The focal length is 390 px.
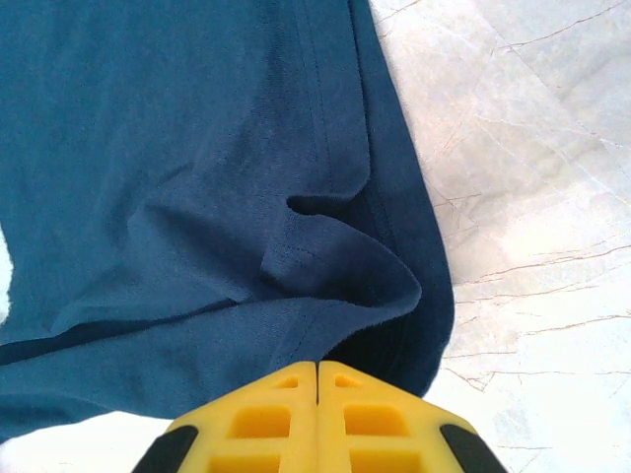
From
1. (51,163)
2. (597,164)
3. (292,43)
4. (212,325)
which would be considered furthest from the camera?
(51,163)

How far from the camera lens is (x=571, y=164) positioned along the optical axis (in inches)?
5.69

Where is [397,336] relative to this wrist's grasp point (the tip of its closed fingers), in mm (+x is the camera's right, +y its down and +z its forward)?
(37, 8, 76)

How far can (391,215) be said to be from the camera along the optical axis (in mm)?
168

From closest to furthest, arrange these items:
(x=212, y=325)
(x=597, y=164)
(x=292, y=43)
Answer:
(x=597, y=164)
(x=292, y=43)
(x=212, y=325)

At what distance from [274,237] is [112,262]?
109mm

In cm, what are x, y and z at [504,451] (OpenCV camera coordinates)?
(8.2, 9.0, 16.2)

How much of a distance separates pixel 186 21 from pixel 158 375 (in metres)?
0.18

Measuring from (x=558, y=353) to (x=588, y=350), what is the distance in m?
0.01

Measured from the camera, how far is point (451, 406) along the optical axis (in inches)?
6.61

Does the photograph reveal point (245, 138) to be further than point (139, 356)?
No

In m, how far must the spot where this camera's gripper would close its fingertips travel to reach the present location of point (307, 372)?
0.01

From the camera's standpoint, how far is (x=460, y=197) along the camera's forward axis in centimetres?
16.0

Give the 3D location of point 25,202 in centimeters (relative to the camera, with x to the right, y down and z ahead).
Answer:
(-18.3, -2.3, 24.6)

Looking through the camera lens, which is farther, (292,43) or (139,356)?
(139,356)

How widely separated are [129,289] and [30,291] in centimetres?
9.4

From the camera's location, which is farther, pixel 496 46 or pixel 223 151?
pixel 223 151

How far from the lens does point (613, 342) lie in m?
0.14

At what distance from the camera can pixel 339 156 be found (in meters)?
0.17

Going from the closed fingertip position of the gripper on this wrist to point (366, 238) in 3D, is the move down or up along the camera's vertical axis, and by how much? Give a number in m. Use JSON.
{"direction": "up", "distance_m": 0.035}

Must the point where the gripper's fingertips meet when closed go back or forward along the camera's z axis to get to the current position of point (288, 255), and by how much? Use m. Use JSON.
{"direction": "forward", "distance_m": 0.081}

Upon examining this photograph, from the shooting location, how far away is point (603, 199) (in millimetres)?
142

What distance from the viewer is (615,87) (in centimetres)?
13.8

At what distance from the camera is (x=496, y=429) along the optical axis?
0.16 metres

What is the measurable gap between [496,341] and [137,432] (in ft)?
0.69

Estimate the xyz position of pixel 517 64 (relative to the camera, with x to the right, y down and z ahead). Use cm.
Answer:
(8.0, -6.7, 14.8)
